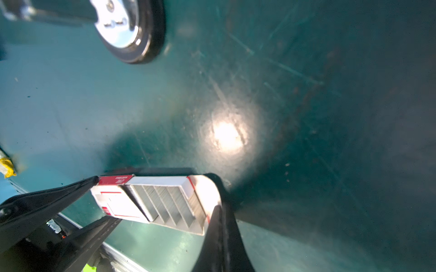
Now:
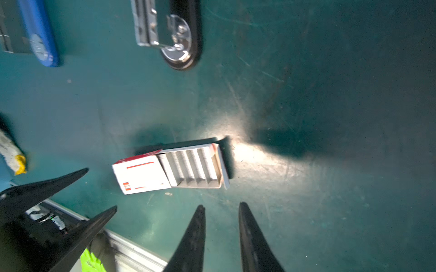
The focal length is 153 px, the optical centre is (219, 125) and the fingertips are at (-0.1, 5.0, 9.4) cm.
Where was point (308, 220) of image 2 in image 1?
out of view
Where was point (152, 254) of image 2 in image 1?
[144, 269]
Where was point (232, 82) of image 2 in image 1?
[222, 83]
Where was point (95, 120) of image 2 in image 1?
[56, 128]
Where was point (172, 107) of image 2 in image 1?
[136, 119]
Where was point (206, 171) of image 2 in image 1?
[184, 212]
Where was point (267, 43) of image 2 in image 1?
[290, 3]
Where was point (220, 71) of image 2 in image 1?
[199, 65]
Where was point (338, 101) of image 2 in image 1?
out of view
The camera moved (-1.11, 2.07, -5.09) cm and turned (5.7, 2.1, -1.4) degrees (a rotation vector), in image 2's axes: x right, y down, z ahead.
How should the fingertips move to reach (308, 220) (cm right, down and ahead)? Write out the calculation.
Match in image 1: out of view, so can't triangulate
Depth by eye: about 12.6 cm
Right of the camera: about 7.4 cm
Down from the camera: about 7.4 cm
Offset = (right, down, depth) - fingertips = (7.4, 7.4, 12.6) - (-0.1, 5.0, 9.4) = (7.5, 2.4, 3.2) cm
Between the fingers? no
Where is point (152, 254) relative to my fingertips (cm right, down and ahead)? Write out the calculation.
Match in image 1: (144, 269)
Lens distortion: small
Corrected for the turn = (144, 269) rotated by (-5.7, -2.1, 1.4) degrees = (124, 302)
Parallax in y = 302 - 254 = 48 px
Pixels from centre = 302 - 125 = 177 px
Depth = (focal length * move down - pixels from centre * move ahead) / parallax = (153 * 2.07 - 177 * (-5.09)) / 48 = (316.71 - (-900.93)) / 48 = 1217.64 / 48 = 25.4 cm
Right of the camera: about -11.0 cm
Down from the camera: about 20.2 cm
Offset = (right, down, depth) - fingertips = (-11.0, 20.2, 25.4) - (-0.1, 5.0, 9.4) = (-10.9, 15.2, 16.0) cm
Between the fingers? no
